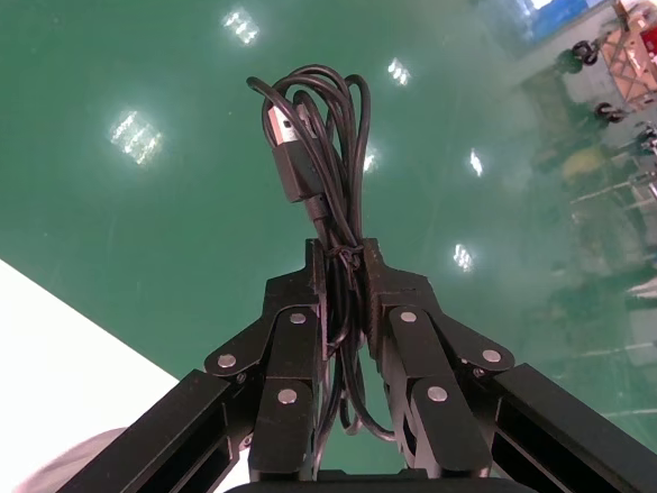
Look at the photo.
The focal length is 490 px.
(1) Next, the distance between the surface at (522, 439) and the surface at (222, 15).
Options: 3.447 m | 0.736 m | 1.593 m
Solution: 0.736 m
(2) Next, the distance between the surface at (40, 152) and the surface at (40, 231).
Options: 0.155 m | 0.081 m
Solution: 0.081 m
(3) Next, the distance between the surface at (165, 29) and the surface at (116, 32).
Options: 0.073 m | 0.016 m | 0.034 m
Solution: 0.073 m
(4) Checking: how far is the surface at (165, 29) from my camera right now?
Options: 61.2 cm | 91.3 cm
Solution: 61.2 cm
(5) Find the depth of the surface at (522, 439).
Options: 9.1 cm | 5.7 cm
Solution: 9.1 cm
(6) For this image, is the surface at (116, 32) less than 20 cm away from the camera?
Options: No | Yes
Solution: No
